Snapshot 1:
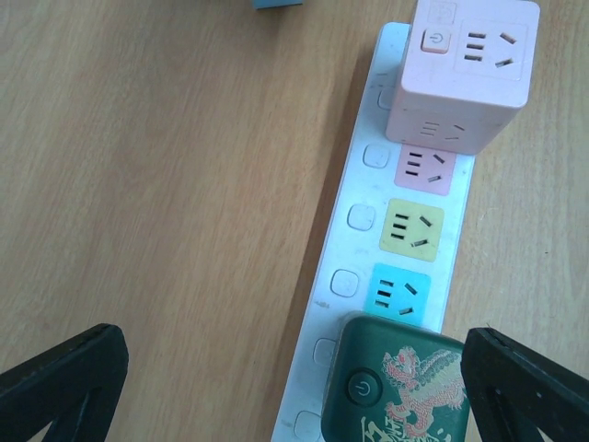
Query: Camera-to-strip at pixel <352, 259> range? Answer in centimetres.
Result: around 22.0 centimetres
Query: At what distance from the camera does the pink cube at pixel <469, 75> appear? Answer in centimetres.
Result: around 17.3 centimetres
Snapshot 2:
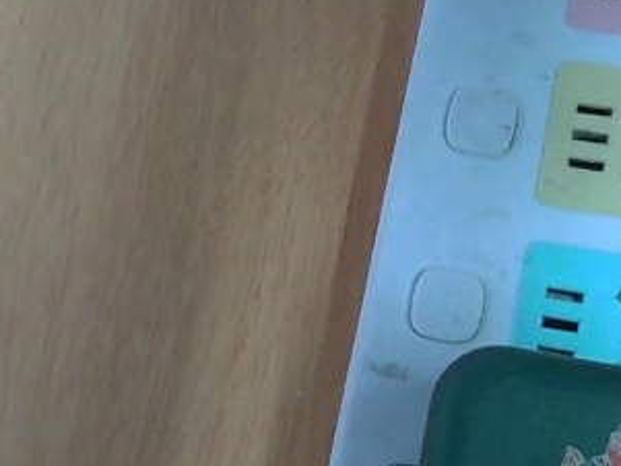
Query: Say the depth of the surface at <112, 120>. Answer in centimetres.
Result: around 23.3 centimetres
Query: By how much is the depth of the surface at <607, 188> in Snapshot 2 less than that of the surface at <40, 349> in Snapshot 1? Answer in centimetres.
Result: 10.0 centimetres
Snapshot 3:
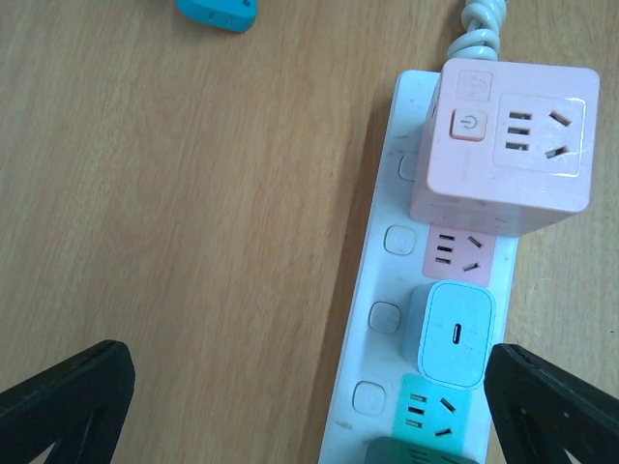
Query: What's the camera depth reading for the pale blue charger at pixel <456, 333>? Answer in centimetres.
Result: around 15.4 centimetres
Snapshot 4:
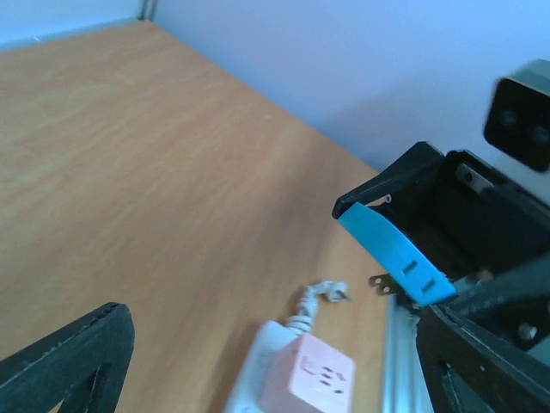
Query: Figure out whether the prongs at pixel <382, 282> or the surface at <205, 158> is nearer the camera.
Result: the prongs at pixel <382, 282>
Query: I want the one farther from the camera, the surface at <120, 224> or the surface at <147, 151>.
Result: the surface at <147, 151>
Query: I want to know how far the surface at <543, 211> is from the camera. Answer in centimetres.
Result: around 17.6 centimetres
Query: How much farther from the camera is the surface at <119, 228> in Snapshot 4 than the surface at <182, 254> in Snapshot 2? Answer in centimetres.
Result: 18.1 centimetres
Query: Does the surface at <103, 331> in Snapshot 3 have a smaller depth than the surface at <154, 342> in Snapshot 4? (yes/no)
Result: yes
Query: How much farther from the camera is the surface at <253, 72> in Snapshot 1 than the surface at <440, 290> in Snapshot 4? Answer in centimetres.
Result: 14.7 centimetres
